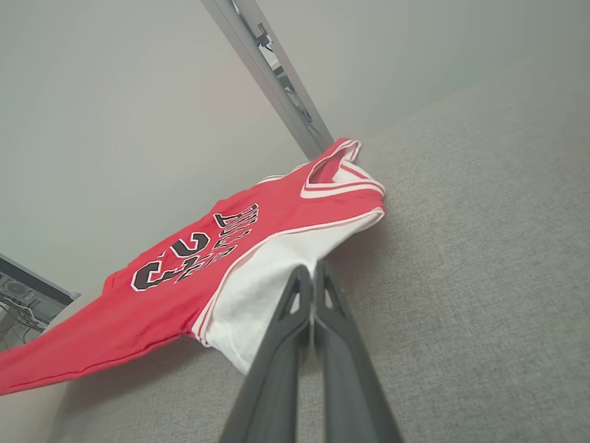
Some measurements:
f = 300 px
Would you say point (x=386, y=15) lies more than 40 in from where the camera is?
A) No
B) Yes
A
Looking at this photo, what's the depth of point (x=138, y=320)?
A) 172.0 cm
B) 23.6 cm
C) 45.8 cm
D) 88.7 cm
B
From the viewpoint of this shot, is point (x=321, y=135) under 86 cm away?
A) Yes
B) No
A
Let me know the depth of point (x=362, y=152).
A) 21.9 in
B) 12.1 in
B
